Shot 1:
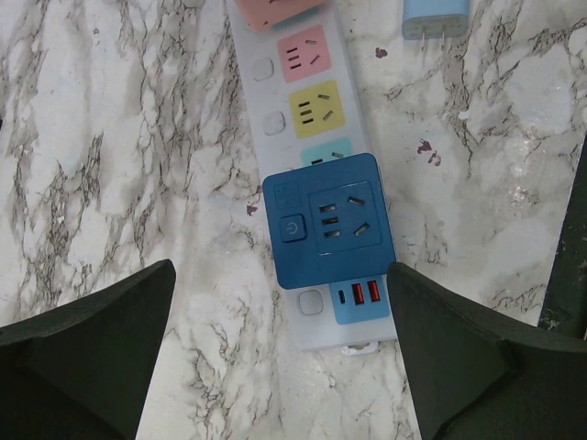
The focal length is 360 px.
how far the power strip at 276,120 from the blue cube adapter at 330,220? About 10.8cm apart.
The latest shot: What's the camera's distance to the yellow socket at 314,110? Around 24.5cm.
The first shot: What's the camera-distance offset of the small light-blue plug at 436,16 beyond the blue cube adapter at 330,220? That's about 5.7cm.
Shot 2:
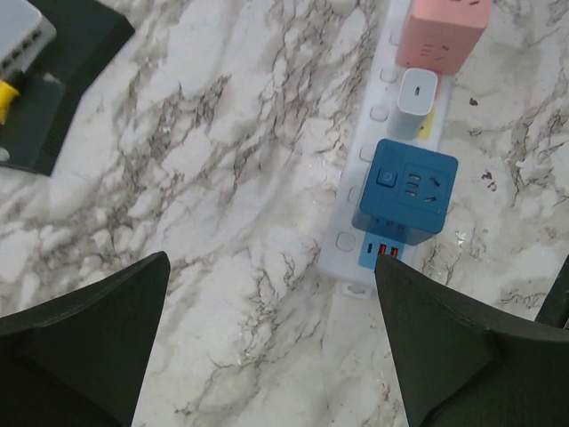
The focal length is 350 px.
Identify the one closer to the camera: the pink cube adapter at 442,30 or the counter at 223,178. It looks like the pink cube adapter is nearer.
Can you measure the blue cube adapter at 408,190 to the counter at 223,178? 18.8cm
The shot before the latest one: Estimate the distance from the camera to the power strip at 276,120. That's 25.1cm.
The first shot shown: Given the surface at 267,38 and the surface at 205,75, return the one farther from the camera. The surface at 205,75 is the more distant one.
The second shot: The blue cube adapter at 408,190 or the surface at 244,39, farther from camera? the surface at 244,39
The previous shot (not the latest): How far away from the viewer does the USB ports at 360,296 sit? It's about 22.7cm away.
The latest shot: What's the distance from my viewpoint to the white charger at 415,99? Around 27.9cm.
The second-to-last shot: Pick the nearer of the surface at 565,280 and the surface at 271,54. The surface at 565,280 sits closer.
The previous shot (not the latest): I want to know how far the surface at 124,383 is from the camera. That's 10.6cm.
